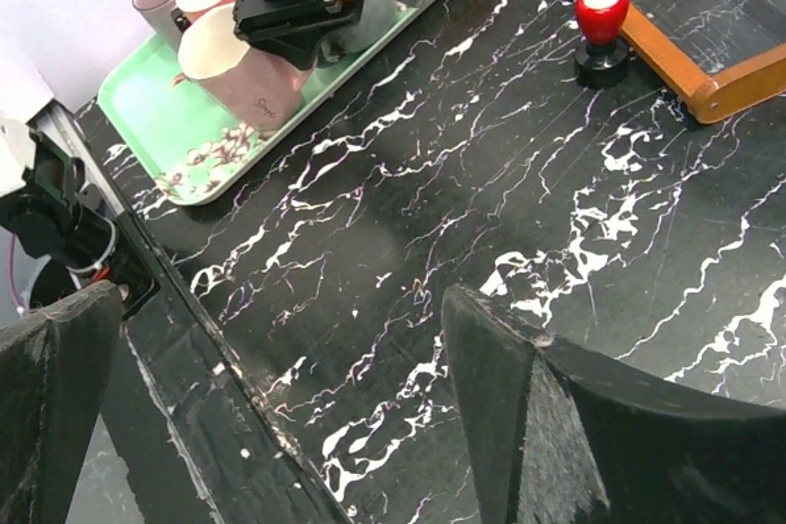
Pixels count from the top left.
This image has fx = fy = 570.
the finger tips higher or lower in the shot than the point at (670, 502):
higher
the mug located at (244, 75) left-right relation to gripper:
left
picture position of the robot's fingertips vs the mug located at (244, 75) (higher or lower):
lower
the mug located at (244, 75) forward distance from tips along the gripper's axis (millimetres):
341
